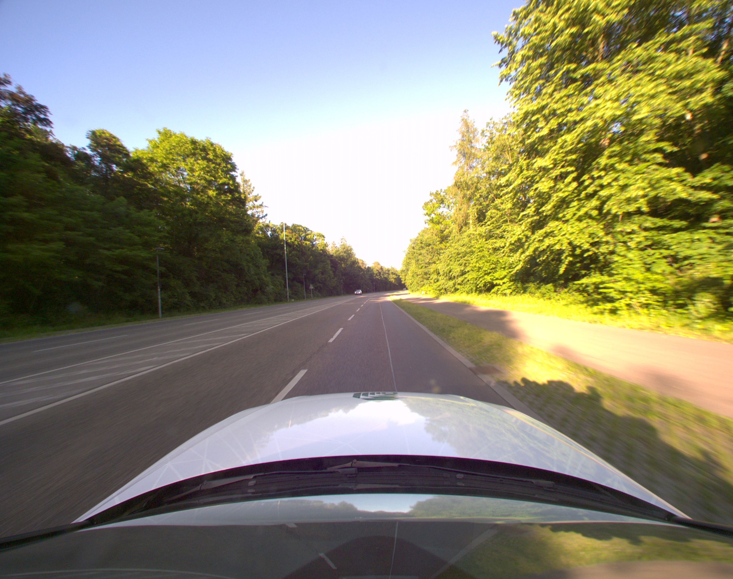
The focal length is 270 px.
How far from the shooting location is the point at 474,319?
12482 mm

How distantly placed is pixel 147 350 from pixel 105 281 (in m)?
17.0

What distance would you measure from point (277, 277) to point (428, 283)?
2588 cm

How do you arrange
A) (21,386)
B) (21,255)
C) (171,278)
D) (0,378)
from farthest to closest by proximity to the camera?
(171,278)
(21,255)
(0,378)
(21,386)

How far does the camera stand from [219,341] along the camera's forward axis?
899 centimetres

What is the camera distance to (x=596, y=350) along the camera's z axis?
6017 mm

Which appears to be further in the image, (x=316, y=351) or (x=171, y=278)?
(x=171, y=278)

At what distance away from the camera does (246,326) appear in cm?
1289

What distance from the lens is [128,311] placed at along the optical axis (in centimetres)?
2029

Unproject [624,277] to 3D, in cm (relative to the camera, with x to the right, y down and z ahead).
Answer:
(978, -39, 1061)

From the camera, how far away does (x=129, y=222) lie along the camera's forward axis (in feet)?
60.5

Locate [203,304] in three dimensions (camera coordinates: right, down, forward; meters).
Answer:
(-16.53, 1.60, 26.95)

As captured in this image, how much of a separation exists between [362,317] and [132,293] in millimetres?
18473

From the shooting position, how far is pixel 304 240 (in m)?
70.3

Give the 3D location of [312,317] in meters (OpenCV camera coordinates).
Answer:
(-3.53, 1.74, 16.26)

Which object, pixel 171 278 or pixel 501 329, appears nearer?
pixel 501 329

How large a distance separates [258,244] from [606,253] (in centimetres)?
4965

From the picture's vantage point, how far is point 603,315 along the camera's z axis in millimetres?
10174

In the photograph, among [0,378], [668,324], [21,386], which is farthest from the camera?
[668,324]

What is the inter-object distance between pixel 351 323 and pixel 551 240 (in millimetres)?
9461

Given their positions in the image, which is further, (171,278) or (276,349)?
(171,278)

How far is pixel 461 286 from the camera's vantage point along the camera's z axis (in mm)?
30733

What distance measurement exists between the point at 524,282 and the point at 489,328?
12090 mm
